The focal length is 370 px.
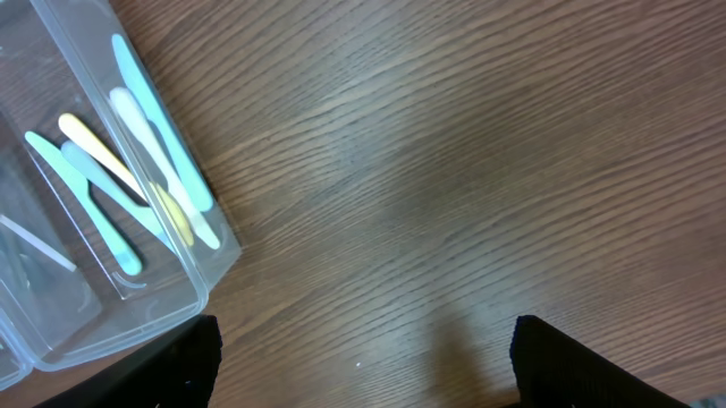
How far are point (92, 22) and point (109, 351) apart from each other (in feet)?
0.90

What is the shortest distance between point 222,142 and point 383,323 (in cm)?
24.3

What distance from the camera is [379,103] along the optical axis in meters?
0.33

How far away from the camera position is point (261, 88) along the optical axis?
33.6 cm

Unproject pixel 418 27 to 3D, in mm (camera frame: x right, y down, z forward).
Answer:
(49, -147, 309)

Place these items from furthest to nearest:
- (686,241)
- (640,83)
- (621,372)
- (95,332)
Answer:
(95,332), (686,241), (640,83), (621,372)

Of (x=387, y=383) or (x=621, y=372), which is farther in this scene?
(x=387, y=383)

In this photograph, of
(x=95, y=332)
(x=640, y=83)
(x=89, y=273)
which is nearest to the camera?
(x=640, y=83)

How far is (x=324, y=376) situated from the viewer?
1.334 feet

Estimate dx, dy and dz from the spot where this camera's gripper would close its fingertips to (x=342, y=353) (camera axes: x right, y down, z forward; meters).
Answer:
(-0.019, 0.128, 0.301)

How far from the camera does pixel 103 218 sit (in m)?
0.38

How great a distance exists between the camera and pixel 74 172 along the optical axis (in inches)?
14.56

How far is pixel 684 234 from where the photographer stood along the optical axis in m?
0.33

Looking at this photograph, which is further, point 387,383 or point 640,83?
point 387,383

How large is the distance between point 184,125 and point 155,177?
59mm

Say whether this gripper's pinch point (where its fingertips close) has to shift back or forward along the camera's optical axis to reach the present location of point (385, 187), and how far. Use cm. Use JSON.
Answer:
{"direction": "forward", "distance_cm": 25.1}

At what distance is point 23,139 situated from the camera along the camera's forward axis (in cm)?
37.3

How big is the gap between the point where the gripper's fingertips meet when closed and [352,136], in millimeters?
261

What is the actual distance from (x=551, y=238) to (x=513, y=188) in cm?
6.1

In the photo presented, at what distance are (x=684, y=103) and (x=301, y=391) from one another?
0.46 meters

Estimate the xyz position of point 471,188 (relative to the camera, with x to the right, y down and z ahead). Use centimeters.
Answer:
(10.2, -1.3, 33.7)

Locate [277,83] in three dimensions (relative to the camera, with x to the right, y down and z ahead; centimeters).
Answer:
(-7.5, -10.8, 33.3)

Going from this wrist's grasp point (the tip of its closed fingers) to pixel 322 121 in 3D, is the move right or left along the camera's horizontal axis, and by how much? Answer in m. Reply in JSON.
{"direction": "left", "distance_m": 0.034}

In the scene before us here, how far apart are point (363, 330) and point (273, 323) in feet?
0.32

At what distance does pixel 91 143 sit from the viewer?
35.7cm

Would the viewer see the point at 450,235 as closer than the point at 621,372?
No

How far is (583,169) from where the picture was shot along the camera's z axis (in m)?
0.32
